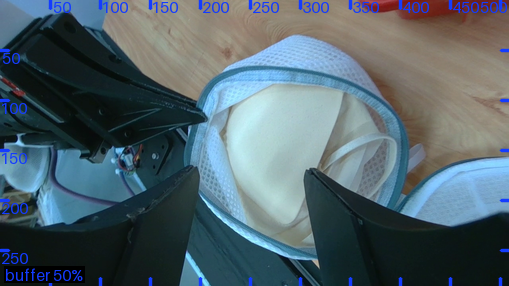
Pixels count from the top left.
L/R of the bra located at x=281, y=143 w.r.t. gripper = right
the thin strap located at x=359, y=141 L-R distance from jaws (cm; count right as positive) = 7.3
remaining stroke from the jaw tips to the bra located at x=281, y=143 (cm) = 3.7
